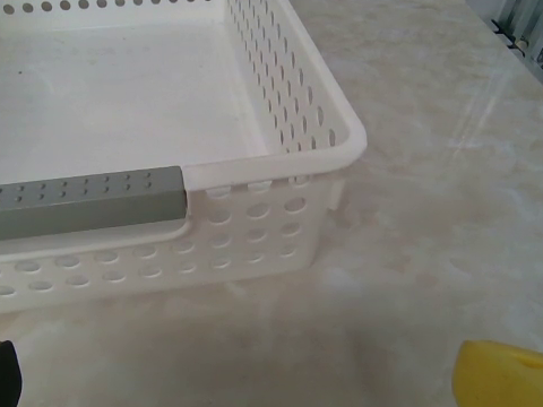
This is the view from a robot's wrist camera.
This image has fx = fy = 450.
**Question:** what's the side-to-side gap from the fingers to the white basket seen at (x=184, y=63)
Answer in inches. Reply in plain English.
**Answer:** Close to 1.5 inches left.

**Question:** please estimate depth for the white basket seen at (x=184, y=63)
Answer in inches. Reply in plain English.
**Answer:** That's 13.3 inches.

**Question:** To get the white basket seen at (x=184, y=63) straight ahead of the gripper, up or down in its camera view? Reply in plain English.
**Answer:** Nudge it up.

